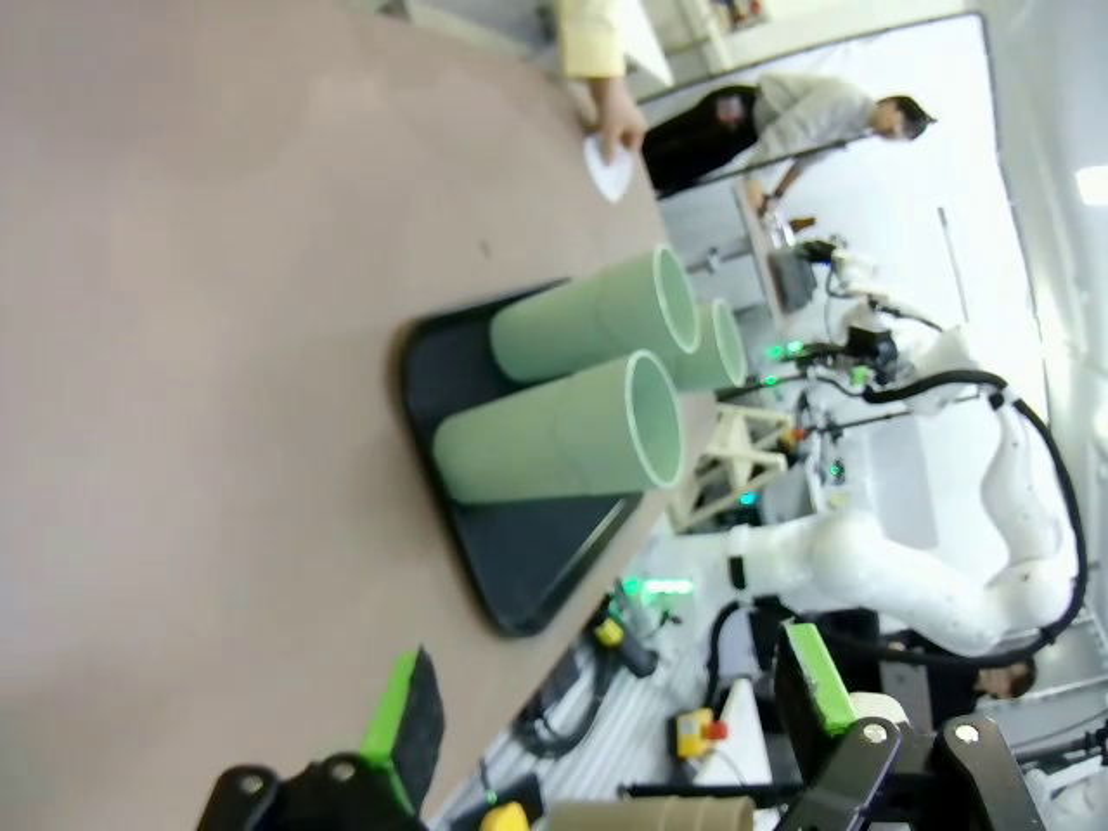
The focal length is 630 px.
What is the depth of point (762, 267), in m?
2.079
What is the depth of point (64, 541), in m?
0.217
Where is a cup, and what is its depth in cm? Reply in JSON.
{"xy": [613, 312], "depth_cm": 46.3}
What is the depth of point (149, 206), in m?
0.277
